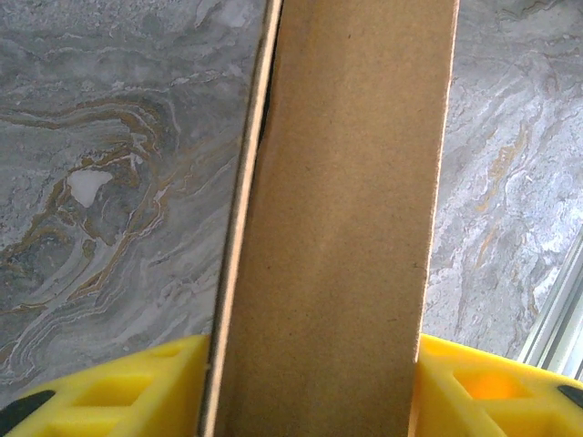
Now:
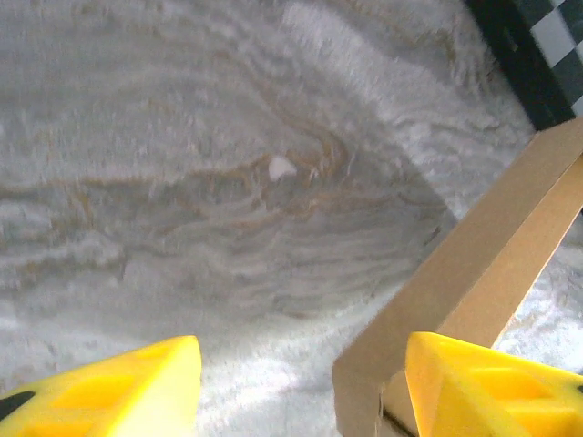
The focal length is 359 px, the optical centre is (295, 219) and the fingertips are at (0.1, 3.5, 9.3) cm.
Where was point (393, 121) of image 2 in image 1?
[192, 23]
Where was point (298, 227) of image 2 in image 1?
[161, 235]
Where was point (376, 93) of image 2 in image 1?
[145, 5]
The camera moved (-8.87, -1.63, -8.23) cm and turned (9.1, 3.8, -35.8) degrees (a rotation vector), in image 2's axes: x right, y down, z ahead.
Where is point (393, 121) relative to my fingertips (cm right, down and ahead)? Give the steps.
In image 1: (192, 23)
Lens distortion: small
Corrected for the turn = (192, 23) rotated by (-9.1, -3.8, 35.8) degrees = (286, 59)
Shift in x = 286 - 393 = -107 px
Pixels from centre = 286 - 295 = -9 px
Depth = (focal length · move right - pixels from centre · move ahead) / shift = (359 · (-8.87) - (-9) · (-8.23)) / (-107) = (-3184.33 - 74.07) / (-107) = -3258.4 / (-107) = 30.5 cm
Right of the camera = (x - centre x) · depth / focal length = (393 - 295) · 30.5 / 359 = 8.3 cm
Down from the camera = (y - centre y) · depth / focal length = (121 - 219) · 30.5 / 359 = -8.3 cm
From the fingertips = (right, down, depth) - fingertips = (8.3, -8.3, 30.5) - (0.1, 3.5, 9.3) = (8.2, -11.8, 21.2) cm
If I closed now, would that point be between the fingertips? no
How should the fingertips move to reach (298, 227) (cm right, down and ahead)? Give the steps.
In image 1: (161, 235)
Lens distortion: small
Corrected for the turn = (161, 235) rotated by (-9.1, -3.8, 35.8) degrees = (134, 198)
Shift in x = 134 - 298 = -164 px
Pixels from centre = 134 - 295 = -161 px
Depth = (focal length · move right - pixels from centre · move ahead) / shift = (359 · (-8.87) - (-161) · (-8.23)) / (-164) = (-3184.33 - 1325.03) / (-164) = -4509.36 / (-164) = 27.5 cm
Right of the camera = (x - centre x) · depth / focal length = (298 - 295) · 27.5 / 359 = 0.2 cm
Down from the camera = (y - centre y) · depth / focal length = (227 - 219) · 27.5 / 359 = 0.6 cm
From the fingertips = (right, down, depth) - fingertips = (0.2, 0.6, 27.5) - (0.1, 3.5, 9.3) = (0.1, -2.9, 18.2) cm
If I closed now, would that point be between the fingertips? no
